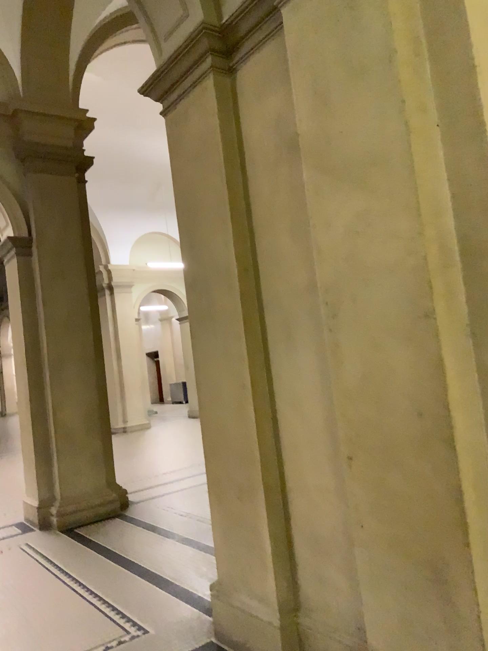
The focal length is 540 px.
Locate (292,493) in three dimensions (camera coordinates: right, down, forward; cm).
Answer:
(24, 85, 262)

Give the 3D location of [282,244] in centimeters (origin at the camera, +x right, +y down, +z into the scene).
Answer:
(19, -36, 259)

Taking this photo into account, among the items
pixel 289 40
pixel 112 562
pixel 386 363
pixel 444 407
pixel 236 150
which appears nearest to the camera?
pixel 444 407

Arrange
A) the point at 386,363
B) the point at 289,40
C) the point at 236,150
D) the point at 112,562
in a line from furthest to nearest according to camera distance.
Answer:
the point at 112,562 > the point at 236,150 > the point at 289,40 > the point at 386,363

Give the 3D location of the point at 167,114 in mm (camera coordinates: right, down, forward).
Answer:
(-450, -1221, 3234)

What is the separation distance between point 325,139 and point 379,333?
0.82 m

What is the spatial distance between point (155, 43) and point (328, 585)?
10.1 feet

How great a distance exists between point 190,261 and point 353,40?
4.67 ft

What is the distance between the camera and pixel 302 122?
2283 mm

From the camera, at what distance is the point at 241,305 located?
9.06 feet

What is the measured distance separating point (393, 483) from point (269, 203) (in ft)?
4.65

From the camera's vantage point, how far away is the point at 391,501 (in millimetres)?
2014

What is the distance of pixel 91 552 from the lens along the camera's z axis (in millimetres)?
4602

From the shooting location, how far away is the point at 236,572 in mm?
2883

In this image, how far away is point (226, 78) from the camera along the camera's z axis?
9.19 feet

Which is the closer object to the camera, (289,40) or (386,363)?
(386,363)

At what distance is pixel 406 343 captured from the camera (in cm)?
194

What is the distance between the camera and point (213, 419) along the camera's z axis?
295cm

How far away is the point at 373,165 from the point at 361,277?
42cm

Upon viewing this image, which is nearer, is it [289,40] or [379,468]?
[379,468]

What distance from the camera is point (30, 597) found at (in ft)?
12.4

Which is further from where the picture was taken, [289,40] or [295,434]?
[295,434]

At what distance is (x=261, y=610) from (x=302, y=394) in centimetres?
112
